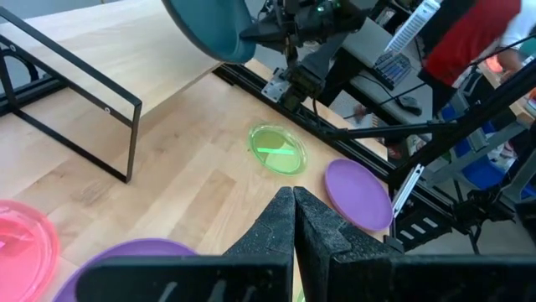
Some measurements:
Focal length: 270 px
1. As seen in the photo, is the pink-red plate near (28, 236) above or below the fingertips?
Below.
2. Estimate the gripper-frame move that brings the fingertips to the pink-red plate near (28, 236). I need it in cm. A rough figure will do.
left by 30; down by 15; forward by 17
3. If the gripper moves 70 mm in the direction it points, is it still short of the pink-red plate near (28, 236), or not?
Yes.
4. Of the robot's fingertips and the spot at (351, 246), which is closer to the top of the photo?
The robot's fingertips.
